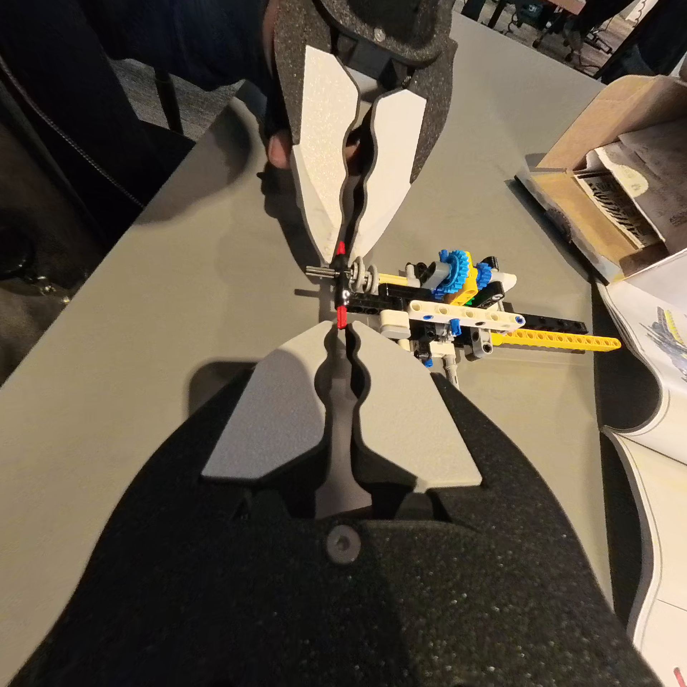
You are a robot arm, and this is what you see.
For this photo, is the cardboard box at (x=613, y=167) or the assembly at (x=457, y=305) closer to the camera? The assembly.
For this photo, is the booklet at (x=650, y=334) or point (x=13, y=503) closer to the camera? Point (x=13, y=503).
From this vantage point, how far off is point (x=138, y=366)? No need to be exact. 14 cm.
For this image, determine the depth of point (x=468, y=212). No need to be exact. 26 cm.
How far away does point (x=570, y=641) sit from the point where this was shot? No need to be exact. 4 cm.
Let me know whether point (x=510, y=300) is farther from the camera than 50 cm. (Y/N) N.
